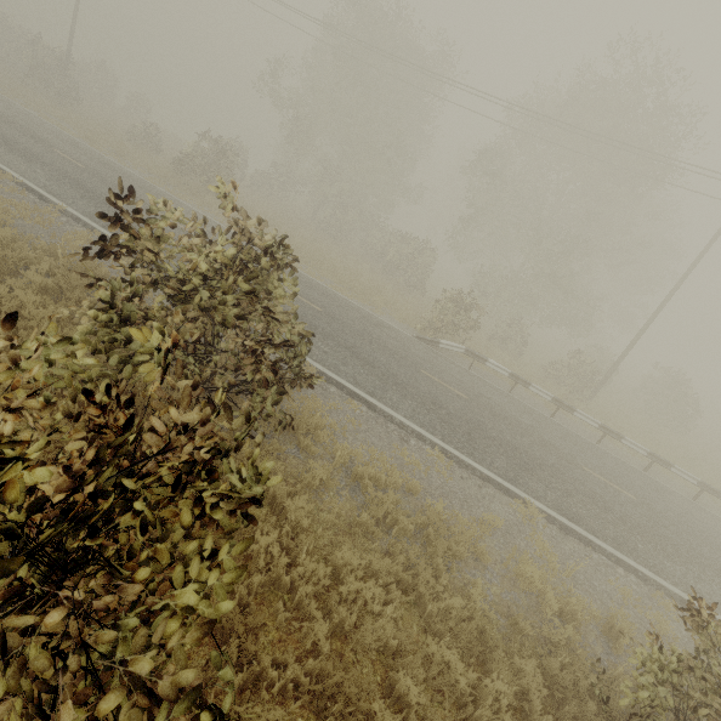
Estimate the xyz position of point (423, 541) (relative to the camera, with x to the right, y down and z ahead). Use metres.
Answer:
(1.05, 3.06, 6.58)

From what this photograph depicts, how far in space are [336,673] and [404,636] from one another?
4.12 feet

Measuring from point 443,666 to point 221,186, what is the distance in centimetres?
665

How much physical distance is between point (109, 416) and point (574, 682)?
6.99 meters

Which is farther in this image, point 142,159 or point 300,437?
point 142,159

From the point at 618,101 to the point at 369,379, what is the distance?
23313 mm

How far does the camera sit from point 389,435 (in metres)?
9.18

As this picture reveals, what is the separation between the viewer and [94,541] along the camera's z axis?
2252 mm

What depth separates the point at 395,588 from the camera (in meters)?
5.53

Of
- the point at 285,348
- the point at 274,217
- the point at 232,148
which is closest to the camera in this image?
the point at 285,348

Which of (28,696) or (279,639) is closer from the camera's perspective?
(28,696)

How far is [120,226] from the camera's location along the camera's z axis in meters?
4.54

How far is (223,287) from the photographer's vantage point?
15.6 feet

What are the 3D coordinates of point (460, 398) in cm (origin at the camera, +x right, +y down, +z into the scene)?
(323, 123, 1254)

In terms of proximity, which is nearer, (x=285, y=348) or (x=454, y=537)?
(x=285, y=348)

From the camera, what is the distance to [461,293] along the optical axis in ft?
57.3

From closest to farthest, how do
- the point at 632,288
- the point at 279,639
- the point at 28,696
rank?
the point at 28,696
the point at 279,639
the point at 632,288

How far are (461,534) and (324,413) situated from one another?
3.70 m

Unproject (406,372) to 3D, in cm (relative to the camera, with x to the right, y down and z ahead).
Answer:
(145, 37, 1240)

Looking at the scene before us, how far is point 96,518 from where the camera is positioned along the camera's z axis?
92.3 inches

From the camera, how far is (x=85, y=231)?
10918 millimetres

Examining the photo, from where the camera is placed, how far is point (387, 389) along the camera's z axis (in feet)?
35.5
